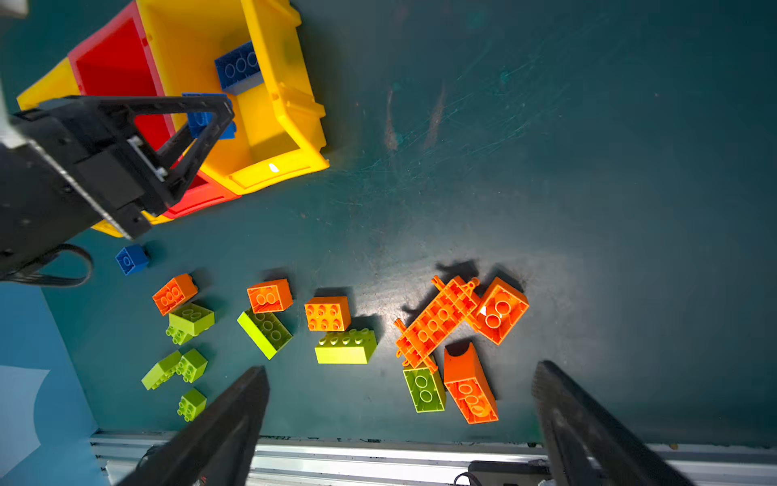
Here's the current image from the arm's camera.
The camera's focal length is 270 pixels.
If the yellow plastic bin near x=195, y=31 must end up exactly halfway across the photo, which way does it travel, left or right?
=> Right.
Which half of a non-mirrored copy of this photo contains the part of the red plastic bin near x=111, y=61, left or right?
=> Left.
